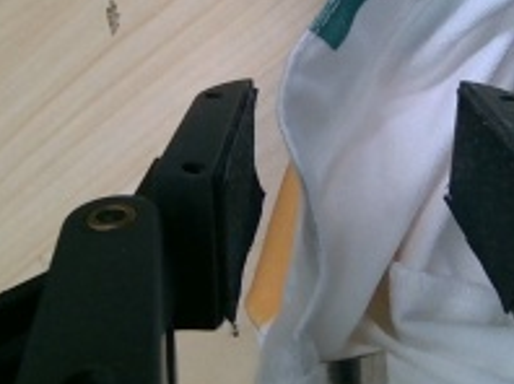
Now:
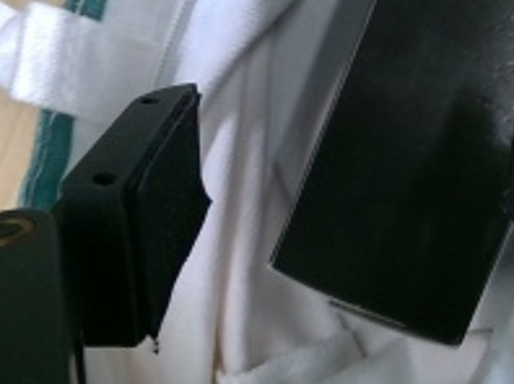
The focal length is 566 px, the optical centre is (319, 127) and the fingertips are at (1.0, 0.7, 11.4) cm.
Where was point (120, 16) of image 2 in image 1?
out of view
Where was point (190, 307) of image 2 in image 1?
[401, 191]
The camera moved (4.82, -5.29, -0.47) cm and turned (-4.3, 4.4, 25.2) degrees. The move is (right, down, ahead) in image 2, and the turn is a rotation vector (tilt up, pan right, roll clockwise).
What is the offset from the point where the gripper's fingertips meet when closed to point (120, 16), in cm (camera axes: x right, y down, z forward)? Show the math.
Match in image 1: out of view, so can't triangulate
Depth by eye: about 14.1 cm
Right of the camera = (x - centre x) * depth / focal length = (120 - 319) * 14.1 / 566 = -5.0 cm
Down from the camera = (y - centre y) * depth / focal length = (16 - 127) * 14.1 / 566 = -2.8 cm
From the fingertips = (right, down, depth) - fingertips = (-5.0, -2.8, 14.1) - (1.0, 0.7, 11.4) = (-6.0, -3.5, 2.7) cm
Between the fingers? no
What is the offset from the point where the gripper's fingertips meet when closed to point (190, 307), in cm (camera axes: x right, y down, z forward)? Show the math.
Match in image 1: (401, 191)
Lens distortion: small
With the camera's turn undone = (401, 191) rotated by (4.3, -4.4, -25.2) degrees = (368, 118)
Disparity in y = 118 - 307 = -189 px
Pixels from centre = 118 - 127 = -9 px
Depth = (focal length * move down - pixels from centre * move ahead) / disparity = (566 * (-5.29) - (-9) * (-0.47)) / (-189) = (-2994.14 - 4.23) / (-189) = -2998.37 / (-189) = 15.9 cm
Right of the camera = (x - centre x) * depth / focal length = (190 - 319) * 15.9 / 566 = -3.6 cm
Down from the camera = (y - centre y) * depth / focal length = (307 - 127) * 15.9 / 566 = 5.1 cm
From the fingertips = (right, down, depth) - fingertips = (-3.6, 5.1, 15.9) - (1.0, 0.7, 11.4) = (-4.6, 4.4, 4.5) cm
Between the fingers? no
